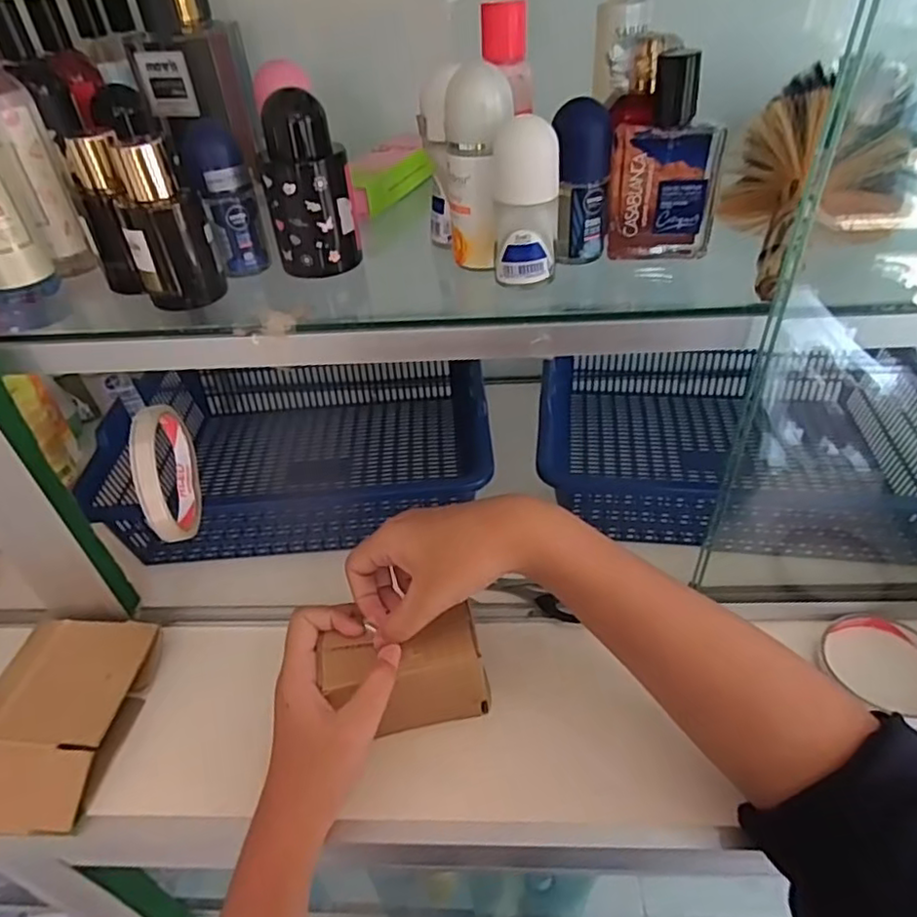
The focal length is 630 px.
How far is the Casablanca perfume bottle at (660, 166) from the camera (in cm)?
36.2
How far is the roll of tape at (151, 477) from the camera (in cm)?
42.0
